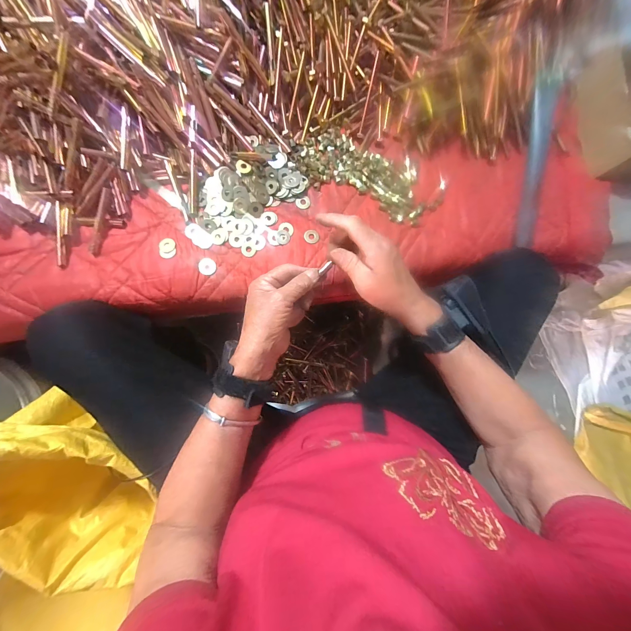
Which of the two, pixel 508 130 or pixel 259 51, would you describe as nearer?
pixel 259 51

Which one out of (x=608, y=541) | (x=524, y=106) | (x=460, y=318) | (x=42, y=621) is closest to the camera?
(x=608, y=541)

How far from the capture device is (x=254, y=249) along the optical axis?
1.342ft

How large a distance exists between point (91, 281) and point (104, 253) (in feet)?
0.142

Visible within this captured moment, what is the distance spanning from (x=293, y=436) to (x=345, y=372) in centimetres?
43.5

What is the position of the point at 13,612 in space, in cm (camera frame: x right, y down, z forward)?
(-55.7, 54.7, 51.5)

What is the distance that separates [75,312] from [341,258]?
0.328 meters

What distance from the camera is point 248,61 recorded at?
39.0 cm

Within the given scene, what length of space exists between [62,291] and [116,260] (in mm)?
76

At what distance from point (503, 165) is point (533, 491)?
480 millimetres

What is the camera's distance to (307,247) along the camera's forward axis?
41.7 centimetres

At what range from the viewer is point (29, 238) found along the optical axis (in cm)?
38.5

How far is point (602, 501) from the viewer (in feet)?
0.699

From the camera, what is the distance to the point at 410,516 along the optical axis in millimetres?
219

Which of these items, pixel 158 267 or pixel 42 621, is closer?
pixel 158 267

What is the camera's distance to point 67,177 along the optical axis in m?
0.378

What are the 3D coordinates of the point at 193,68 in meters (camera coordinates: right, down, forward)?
(-0.161, -0.326, 0.369)

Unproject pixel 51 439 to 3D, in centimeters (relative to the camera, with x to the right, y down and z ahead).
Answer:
(-36.1, 17.0, 38.2)

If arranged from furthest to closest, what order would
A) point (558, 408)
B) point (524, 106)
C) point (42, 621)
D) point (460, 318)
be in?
point (558, 408), point (42, 621), point (524, 106), point (460, 318)

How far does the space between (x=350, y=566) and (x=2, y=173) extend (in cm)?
57.9

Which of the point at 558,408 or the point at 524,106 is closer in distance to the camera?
the point at 524,106

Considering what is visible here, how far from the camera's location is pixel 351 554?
0.195 meters

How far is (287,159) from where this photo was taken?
42.2cm
